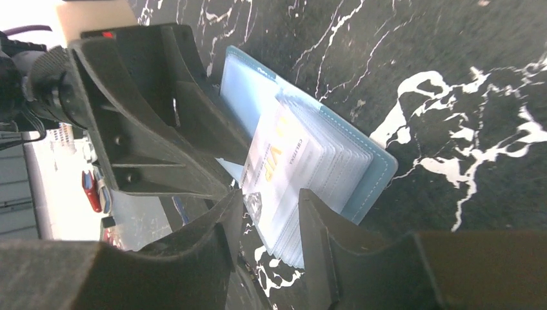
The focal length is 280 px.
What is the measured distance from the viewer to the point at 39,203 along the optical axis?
2033 millimetres

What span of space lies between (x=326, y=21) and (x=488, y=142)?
10.4 centimetres

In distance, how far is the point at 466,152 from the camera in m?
0.12

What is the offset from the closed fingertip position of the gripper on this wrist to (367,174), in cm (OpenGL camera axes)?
(5.7, 0.9, 0.4)

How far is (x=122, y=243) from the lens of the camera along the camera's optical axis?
70.7cm

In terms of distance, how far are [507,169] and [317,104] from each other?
98 millimetres

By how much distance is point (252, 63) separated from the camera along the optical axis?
0.667 ft

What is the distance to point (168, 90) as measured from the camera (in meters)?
0.22

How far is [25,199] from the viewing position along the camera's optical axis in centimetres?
196.3

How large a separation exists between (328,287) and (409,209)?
0.279ft

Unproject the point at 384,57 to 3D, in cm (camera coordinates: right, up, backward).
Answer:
(5.5, 5.0, -13.8)

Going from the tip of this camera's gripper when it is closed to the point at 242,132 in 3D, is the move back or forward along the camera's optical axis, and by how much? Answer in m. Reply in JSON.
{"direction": "forward", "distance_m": 0.067}

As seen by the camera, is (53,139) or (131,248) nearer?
(131,248)

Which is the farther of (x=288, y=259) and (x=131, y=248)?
(x=131, y=248)

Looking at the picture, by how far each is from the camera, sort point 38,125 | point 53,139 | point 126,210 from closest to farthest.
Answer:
point 38,125 → point 126,210 → point 53,139

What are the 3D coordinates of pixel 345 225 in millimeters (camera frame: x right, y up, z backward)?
(23, -22, -90)

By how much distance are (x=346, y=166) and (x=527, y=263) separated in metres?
0.11

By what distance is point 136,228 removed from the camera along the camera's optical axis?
0.57 metres

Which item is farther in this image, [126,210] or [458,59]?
[126,210]

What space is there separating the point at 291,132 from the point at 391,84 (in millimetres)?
58

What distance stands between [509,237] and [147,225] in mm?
546

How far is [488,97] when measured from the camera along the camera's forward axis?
0.359 ft

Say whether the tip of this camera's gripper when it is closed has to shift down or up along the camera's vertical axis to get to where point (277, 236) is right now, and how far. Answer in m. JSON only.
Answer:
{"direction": "down", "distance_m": 0.034}

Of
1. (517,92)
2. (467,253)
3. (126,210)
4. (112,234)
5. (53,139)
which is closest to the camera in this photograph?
(467,253)

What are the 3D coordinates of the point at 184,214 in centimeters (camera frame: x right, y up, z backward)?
(-11.8, -7.4, -36.6)

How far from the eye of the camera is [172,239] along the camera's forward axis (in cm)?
7.8

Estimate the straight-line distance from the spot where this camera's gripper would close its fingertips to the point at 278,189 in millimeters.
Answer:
30
